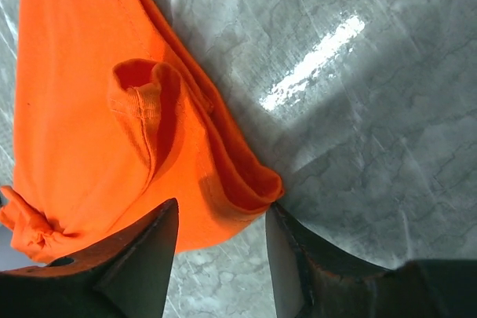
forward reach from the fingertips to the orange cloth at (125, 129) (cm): 1.2
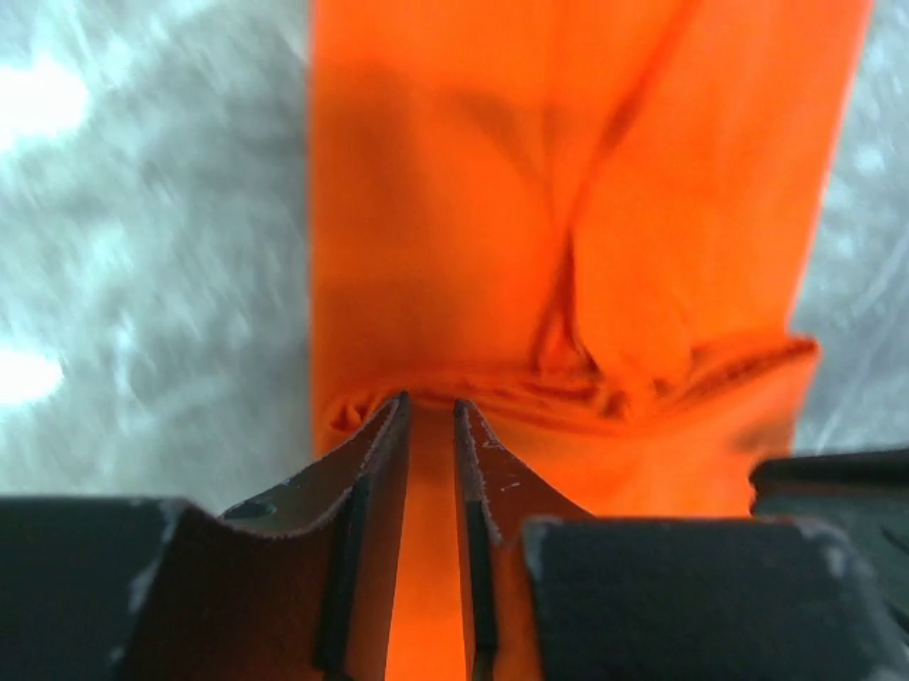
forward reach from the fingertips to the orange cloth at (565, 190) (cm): 6.1
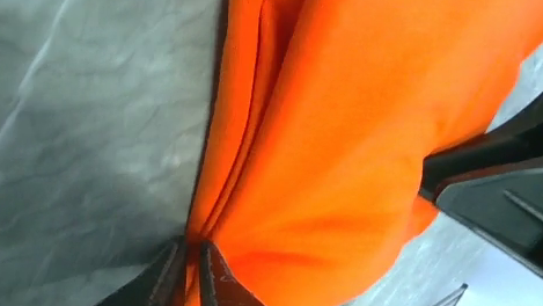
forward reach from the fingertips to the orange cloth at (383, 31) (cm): 4.0
